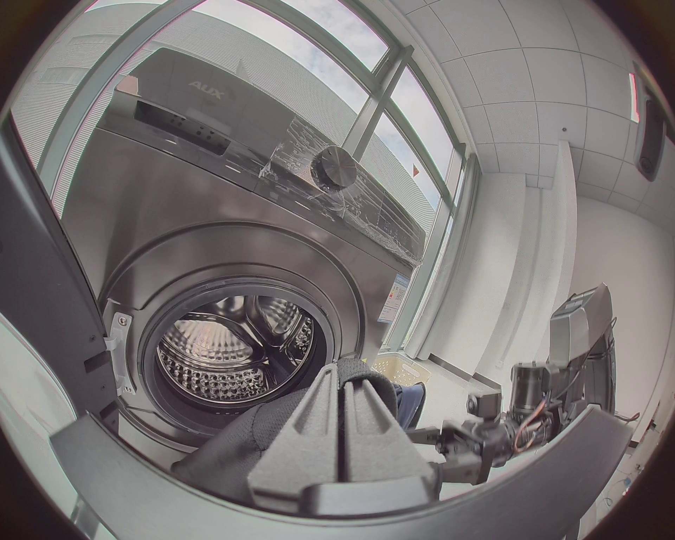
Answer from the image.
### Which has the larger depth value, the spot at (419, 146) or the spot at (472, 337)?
the spot at (472, 337)

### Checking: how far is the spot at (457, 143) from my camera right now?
1.92m

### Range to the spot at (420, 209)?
1.75m

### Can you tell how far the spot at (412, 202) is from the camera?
1.64m

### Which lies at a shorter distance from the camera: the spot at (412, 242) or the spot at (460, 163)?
the spot at (412, 242)

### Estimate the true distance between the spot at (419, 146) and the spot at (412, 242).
1.68m

